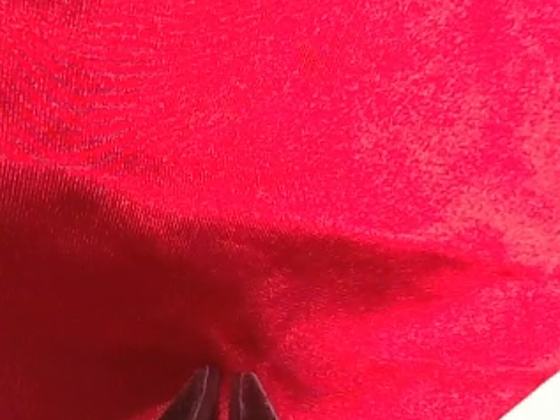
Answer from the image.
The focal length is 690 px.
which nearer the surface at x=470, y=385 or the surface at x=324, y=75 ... the surface at x=324, y=75
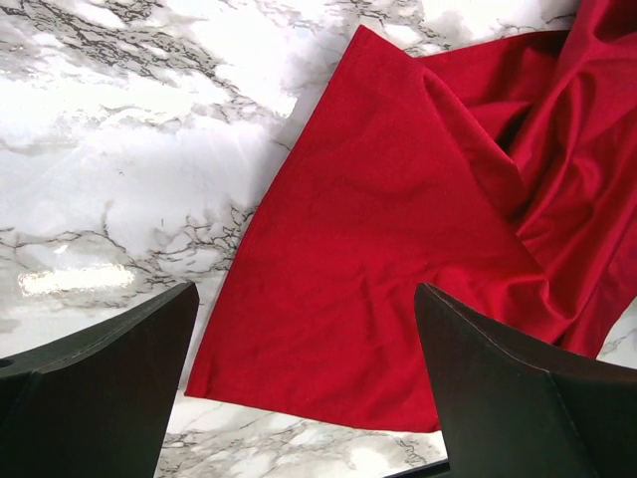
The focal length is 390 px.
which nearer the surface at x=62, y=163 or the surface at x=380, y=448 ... the surface at x=62, y=163
